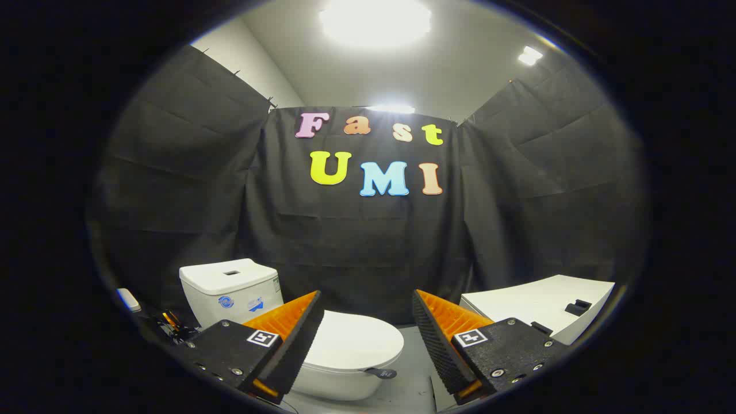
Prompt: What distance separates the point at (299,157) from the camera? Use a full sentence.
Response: Looking through the camera, the point at (299,157) is about 134.5 centimetres away.

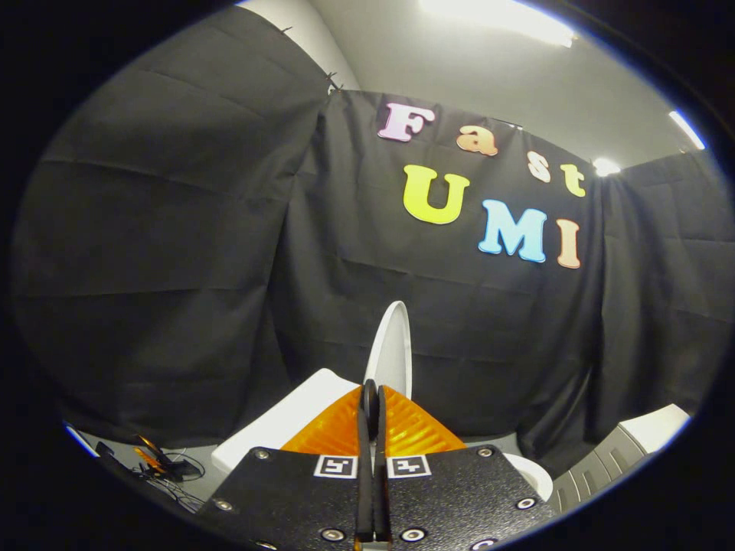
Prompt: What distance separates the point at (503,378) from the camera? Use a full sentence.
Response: Looking through the camera, the point at (503,378) is about 100.4 centimetres away.

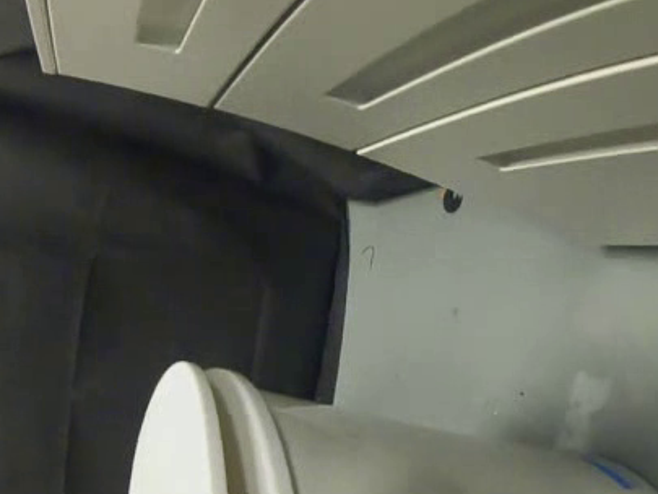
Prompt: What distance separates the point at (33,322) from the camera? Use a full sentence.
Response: Looking through the camera, the point at (33,322) is about 95.7 centimetres away.

